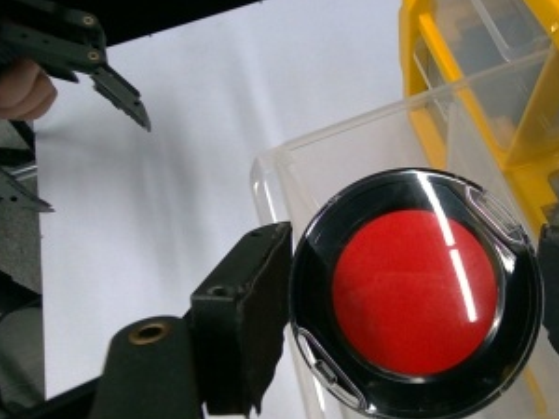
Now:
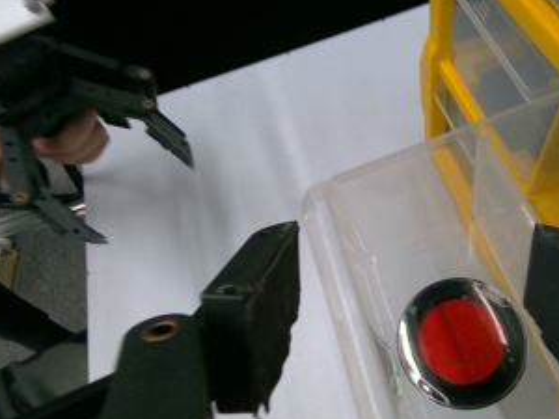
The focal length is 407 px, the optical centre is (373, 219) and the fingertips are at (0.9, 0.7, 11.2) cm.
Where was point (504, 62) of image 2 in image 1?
[484, 16]
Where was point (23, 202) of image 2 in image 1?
out of view
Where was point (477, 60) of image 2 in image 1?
[460, 15]
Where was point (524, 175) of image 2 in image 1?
[502, 145]
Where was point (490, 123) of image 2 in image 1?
[469, 84]
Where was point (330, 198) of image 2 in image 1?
[283, 165]
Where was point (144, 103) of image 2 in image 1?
[90, 55]
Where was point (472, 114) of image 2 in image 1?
[450, 73]
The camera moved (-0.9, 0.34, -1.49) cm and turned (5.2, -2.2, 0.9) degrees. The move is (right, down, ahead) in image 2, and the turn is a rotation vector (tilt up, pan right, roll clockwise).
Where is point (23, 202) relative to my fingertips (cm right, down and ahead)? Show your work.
Same point in image 1: out of view, so can't triangulate
Estimated depth ≈ 23.6 cm
Right of the camera ≈ -20.6 cm
Down from the camera ≈ -1.0 cm
From the fingertips = (right, down, depth) - fingertips = (-20.6, -1.0, 23.6) - (0.9, 0.7, 11.2) = (-21.5, -1.7, 12.4) cm
If I closed now, would that point be between the fingertips? no
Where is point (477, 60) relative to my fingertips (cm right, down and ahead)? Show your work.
Same point in image 1: (460, 15)
Lens distortion: small
Corrected for the turn = (460, 15) rotated by (-5.2, 2.2, -0.9) degrees = (470, 56)
Parallax in x = 470 - 477 = -7 px, too small to triangulate
Estimated depth ≈ 24.5 cm
Right of the camera = (x - centre x) * depth / focal length = (477 - 373) * 24.5 / 407 = 6.3 cm
Down from the camera = (y - centre y) * depth / focal length = (60 - 219) * 24.5 / 407 = -9.6 cm
From the fingertips = (right, down, depth) - fingertips = (6.3, -9.6, 24.5) - (0.9, 0.7, 11.2) = (5.4, -10.3, 13.3) cm
If I closed now, would that point be between the fingertips? no
